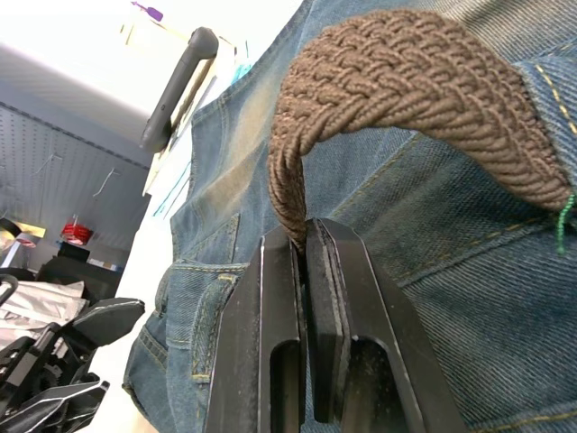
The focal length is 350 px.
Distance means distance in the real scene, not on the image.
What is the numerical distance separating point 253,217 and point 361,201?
4.62 inches

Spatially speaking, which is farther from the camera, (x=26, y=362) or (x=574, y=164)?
(x=26, y=362)

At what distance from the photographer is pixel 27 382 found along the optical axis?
20.2 cm

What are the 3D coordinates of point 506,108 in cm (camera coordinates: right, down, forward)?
(4.0, -1.9, 6.4)

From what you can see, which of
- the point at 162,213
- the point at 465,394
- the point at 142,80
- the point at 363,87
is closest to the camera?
the point at 363,87

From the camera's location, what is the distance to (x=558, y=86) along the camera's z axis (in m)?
0.067

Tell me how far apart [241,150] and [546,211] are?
290 mm

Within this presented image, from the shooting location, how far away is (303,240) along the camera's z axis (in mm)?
81

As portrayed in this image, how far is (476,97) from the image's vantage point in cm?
6.1

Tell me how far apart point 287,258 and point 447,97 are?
43 mm

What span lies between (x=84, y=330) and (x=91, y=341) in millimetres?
10

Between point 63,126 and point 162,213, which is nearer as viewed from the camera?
point 162,213

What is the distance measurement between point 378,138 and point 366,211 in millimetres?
31

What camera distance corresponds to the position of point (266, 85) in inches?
13.93

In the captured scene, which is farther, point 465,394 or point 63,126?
point 63,126

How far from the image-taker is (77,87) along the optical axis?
35.62 inches

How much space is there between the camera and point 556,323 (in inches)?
2.94

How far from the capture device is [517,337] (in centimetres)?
7.9

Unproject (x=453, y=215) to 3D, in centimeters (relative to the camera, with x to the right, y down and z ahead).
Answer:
(4.4, 0.1, 9.3)

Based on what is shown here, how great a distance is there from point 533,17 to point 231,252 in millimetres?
197

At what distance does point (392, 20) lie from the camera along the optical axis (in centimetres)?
6.2

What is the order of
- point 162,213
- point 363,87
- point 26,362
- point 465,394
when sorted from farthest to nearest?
point 162,213
point 26,362
point 465,394
point 363,87

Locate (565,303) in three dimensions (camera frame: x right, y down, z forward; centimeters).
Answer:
(5.9, 1.9, 7.3)
